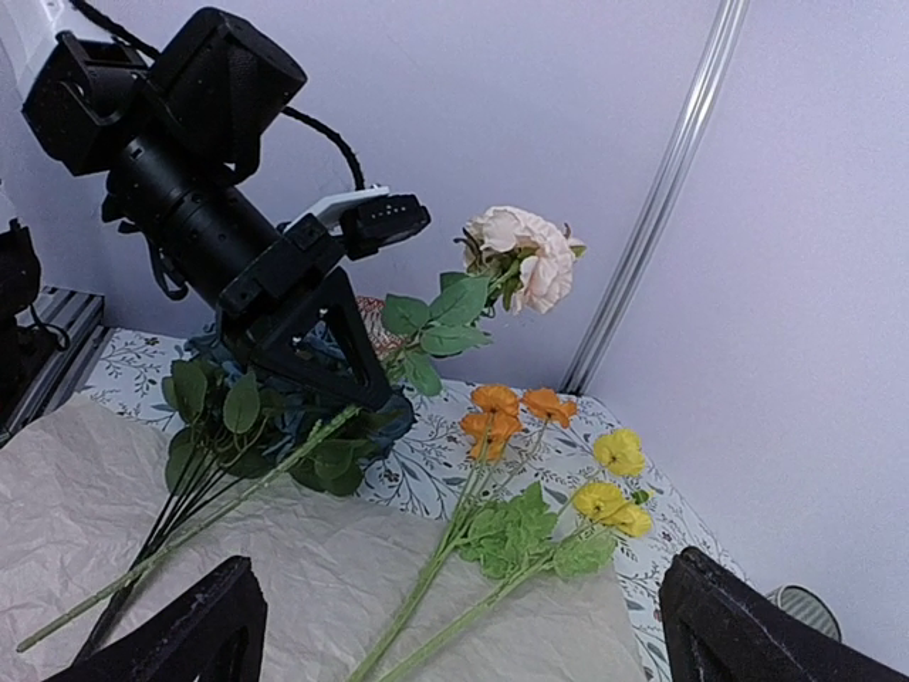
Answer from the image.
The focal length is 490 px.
(1) Along the approach direction, how far is the stem near (111, 588) past the fingertips, in centimeters? Return JSON.
Solution: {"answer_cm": 6.4}
(2) how about the stem near (111, 588), up or down from the tool axis in the gripper cam? Return JSON.
Solution: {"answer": "down"}
(3) What lateral correction lines the TCP up with the stem near (111, 588), in centimeters? Return JSON. Positive means right.
Solution: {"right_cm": -20.4}
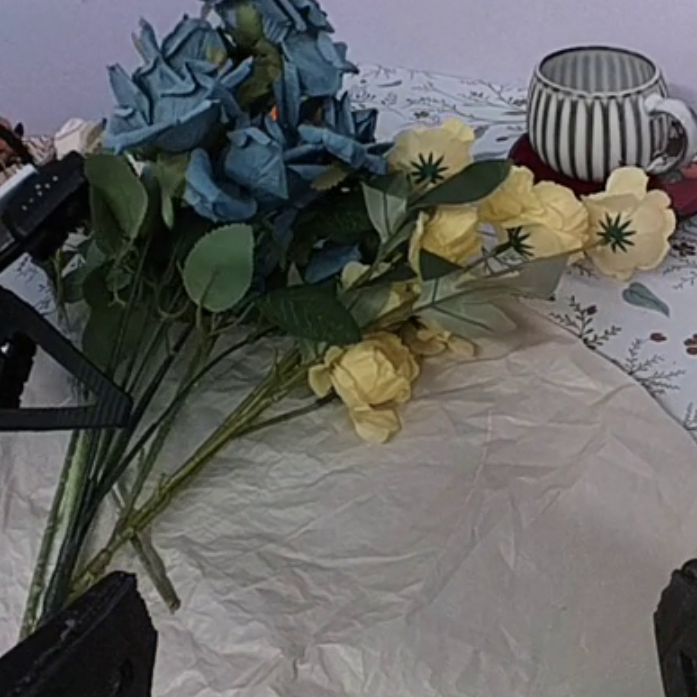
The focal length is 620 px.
(4) Along the approach direction, how far is the paper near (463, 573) past the fingertips, in centimeters? Return JSON.
Solution: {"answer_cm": 10.1}
(5) how about the mug, up or down from the tool axis in the gripper cam? Return JSON.
Solution: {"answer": "up"}
(6) What lateral correction lines the TCP up with the paper, in centimeters? Return JSON. Positive means right.
Solution: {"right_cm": 2.6}
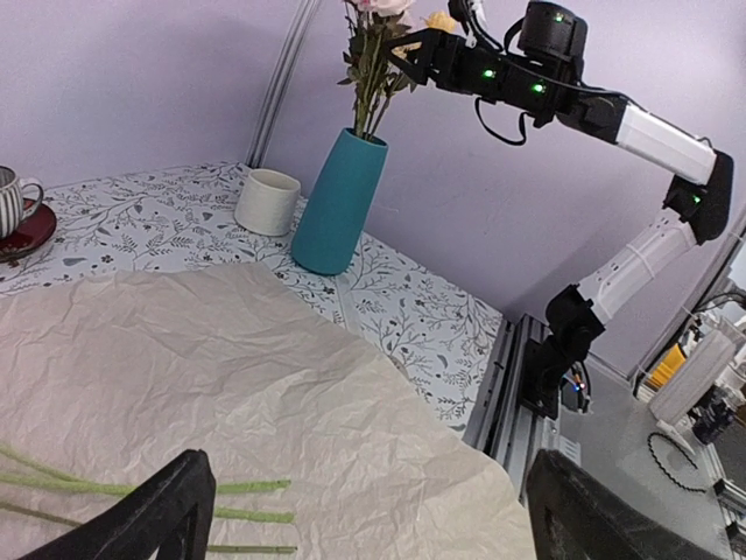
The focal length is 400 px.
(7) Along the approach direction, how far is the paper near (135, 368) past the fingertips, in centimeters? Return JSON.
Solution: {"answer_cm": 19.0}
(8) What lateral correction lines the TCP up with the paper, in centimeters? Return JSON. Count right as positive.
Solution: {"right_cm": -22.1}
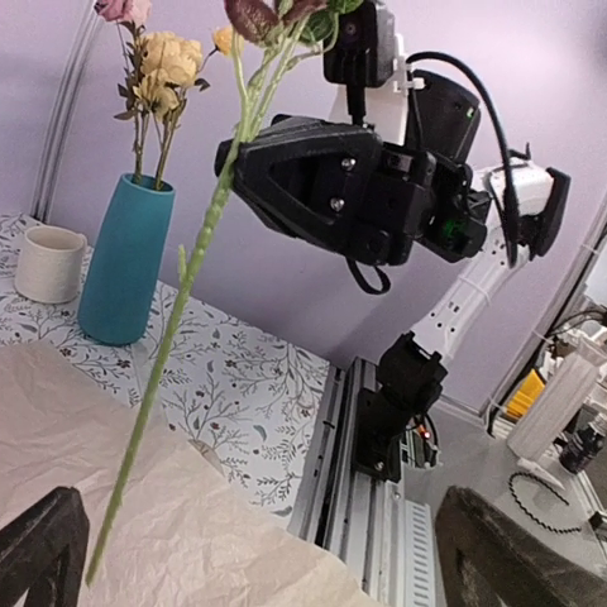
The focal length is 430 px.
(9) Along the approach direction, how far is the vase past the fingertips, in centimeters? Return JSON.
Solution: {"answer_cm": 40.6}
(10) What lateral correction lines the TCP up with the vase, in centimeters? Return JSON. Positive means right.
Solution: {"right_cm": -15.9}
